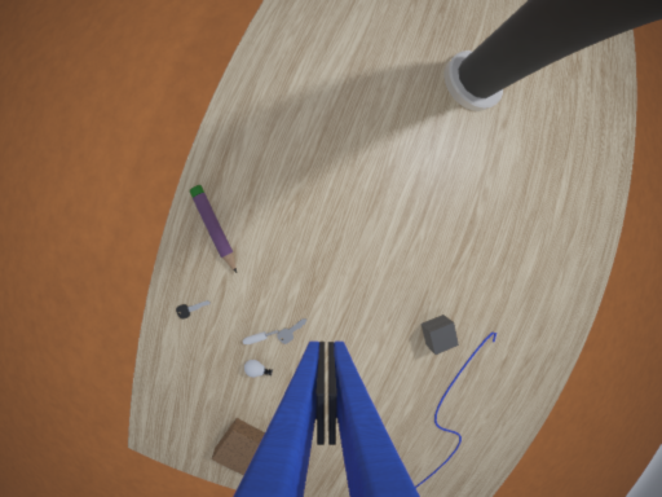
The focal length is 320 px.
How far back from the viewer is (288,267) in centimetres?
39.7

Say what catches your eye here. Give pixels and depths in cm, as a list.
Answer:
- bulb (256, 369): 38.7 cm
- marker (212, 225): 36.8 cm
- plug (257, 337): 39.4 cm
- key (288, 331): 40.3 cm
- block (440, 334): 38.6 cm

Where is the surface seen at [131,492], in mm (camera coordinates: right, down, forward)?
(-1192, 1455, 1253)

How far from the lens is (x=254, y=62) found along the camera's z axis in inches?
14.37

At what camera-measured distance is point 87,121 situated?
1.046m

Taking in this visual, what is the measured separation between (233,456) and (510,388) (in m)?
0.456

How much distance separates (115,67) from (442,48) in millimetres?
1382

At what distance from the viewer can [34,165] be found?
3.395ft

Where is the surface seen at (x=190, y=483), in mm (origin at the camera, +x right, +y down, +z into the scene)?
(-744, 1244, 1266)

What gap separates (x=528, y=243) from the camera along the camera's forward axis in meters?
0.422

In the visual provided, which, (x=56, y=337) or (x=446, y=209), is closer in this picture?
(x=446, y=209)

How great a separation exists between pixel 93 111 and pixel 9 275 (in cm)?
98.1

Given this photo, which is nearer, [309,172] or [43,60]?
[309,172]

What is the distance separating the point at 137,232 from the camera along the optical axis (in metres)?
1.123

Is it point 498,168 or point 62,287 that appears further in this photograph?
point 62,287

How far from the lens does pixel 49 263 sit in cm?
109.4

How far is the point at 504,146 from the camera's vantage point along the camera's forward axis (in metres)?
0.403

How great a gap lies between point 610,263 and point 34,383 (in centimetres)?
243.1
